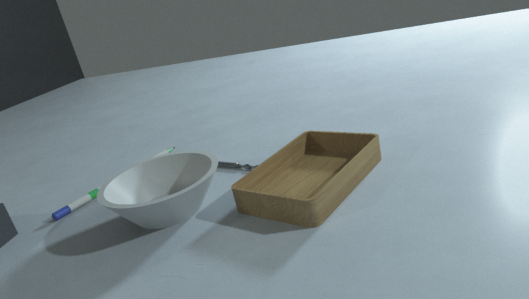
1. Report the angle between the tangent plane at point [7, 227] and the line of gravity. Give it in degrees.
Approx. 0°.
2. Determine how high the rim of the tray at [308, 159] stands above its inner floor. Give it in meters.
Approx. 0.017 meters.
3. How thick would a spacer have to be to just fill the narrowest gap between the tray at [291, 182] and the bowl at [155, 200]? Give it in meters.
Approx. 0.016 meters.
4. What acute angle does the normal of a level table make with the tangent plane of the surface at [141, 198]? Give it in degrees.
Approx. 35°.
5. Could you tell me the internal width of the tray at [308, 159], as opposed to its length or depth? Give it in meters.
Approx. 0.064 meters.
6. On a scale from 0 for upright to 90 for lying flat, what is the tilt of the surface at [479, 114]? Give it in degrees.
Approx. 90°.
